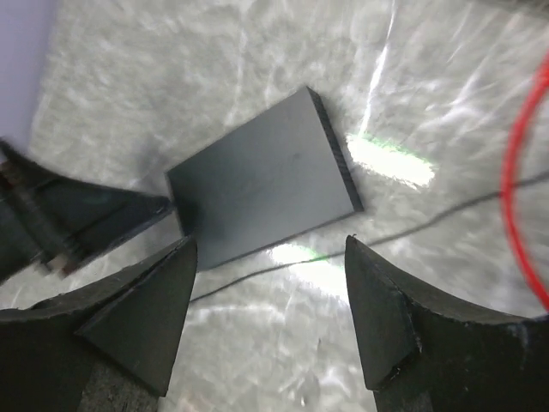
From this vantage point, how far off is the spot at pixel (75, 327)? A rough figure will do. Approximately 6 cm.
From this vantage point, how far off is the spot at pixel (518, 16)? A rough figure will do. Approximately 20 cm.
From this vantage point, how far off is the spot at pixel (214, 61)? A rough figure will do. Approximately 32 cm.
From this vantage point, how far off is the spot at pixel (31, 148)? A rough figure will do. Approximately 49 cm.
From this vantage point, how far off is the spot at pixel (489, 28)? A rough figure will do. Approximately 21 cm.
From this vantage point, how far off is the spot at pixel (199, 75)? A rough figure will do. Approximately 33 cm.
